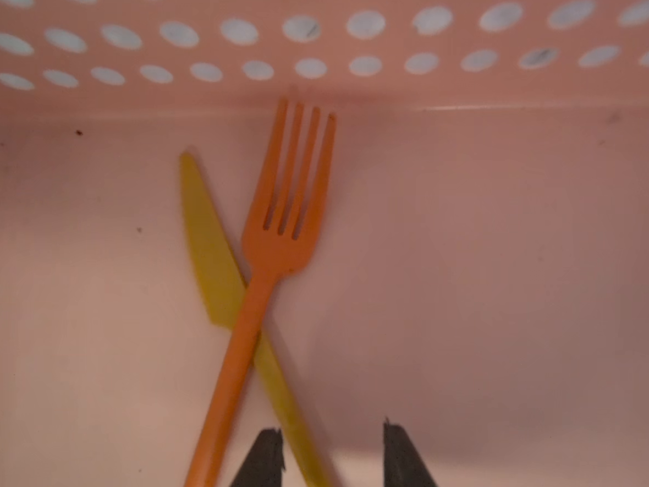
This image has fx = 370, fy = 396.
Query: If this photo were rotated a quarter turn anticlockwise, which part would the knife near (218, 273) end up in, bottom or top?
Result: bottom
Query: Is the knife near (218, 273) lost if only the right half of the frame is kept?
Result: yes
